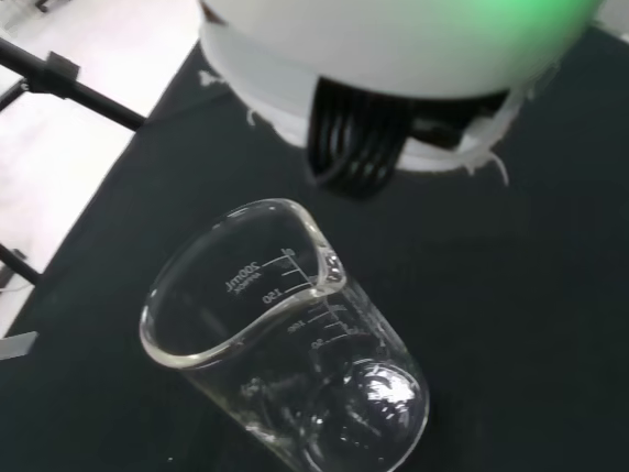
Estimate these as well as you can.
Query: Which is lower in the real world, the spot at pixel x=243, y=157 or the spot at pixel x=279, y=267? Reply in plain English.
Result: Of the spot at pixel x=243, y=157 and the spot at pixel x=279, y=267, the spot at pixel x=243, y=157 is lower.
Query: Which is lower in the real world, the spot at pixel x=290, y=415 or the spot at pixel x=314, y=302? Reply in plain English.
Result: Of the spot at pixel x=290, y=415 and the spot at pixel x=314, y=302, the spot at pixel x=290, y=415 is lower.
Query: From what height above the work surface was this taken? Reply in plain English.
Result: The camera is 21.8 centimetres above the work surface.
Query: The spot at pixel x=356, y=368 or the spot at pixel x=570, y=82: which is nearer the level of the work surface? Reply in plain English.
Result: The one that's lower is the spot at pixel x=570, y=82.
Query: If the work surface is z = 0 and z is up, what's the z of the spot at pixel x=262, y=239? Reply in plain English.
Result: Relative to the work surface, the height of the spot at pixel x=262, y=239 is 8.2 centimetres.
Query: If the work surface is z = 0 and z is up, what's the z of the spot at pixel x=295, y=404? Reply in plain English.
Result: Relative to the work surface, the height of the spot at pixel x=295, y=404 is 5.8 centimetres.
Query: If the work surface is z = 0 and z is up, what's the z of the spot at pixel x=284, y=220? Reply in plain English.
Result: Relative to the work surface, the height of the spot at pixel x=284, y=220 is 9.1 centimetres.
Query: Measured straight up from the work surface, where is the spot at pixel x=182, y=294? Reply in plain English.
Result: Measured up from the work surface, the spot at pixel x=182, y=294 is at 8.5 centimetres.
